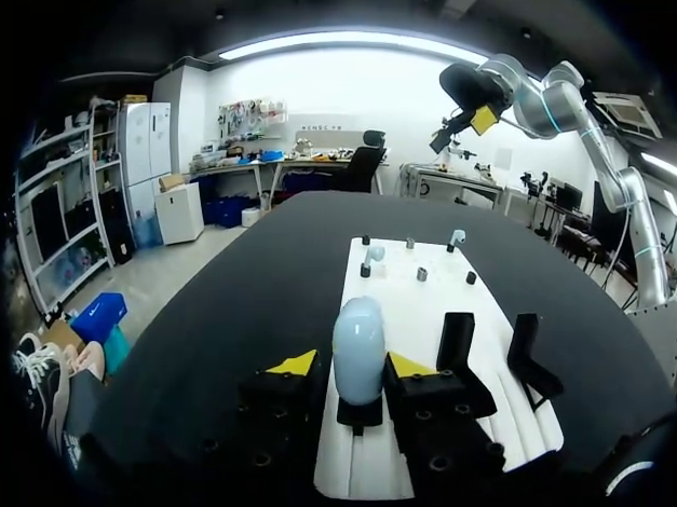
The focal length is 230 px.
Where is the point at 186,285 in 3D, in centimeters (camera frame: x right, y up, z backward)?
(-18.1, -3.4, -22.4)

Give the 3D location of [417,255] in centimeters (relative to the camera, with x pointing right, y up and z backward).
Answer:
(10.1, -0.1, -28.1)

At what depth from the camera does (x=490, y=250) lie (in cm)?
32.6

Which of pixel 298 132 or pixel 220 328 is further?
pixel 298 132

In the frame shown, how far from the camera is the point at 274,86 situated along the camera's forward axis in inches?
98.91

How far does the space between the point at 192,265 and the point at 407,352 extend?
212.6cm

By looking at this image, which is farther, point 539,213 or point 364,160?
point 539,213

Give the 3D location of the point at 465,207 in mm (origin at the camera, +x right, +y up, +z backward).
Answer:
(384, 146, -607)

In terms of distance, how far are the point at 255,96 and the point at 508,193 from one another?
370.6cm

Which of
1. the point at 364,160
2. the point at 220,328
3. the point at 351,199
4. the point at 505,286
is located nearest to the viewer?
the point at 220,328

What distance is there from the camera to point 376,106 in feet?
8.146

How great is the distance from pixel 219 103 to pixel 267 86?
33.42 inches

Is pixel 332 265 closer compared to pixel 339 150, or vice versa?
pixel 332 265

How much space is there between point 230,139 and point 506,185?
12.904ft

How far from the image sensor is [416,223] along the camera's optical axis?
41.9cm

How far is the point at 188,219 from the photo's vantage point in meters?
2.080

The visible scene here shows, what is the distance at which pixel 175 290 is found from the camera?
4.693ft

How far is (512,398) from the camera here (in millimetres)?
95

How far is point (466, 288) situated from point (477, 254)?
0.131m

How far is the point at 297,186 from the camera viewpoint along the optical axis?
2.509m

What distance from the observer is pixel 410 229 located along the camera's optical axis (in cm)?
39.0

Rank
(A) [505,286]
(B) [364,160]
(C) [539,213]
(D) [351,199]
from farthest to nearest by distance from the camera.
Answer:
(C) [539,213]
(B) [364,160]
(D) [351,199]
(A) [505,286]

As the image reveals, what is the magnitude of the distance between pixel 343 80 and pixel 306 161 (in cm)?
133.4
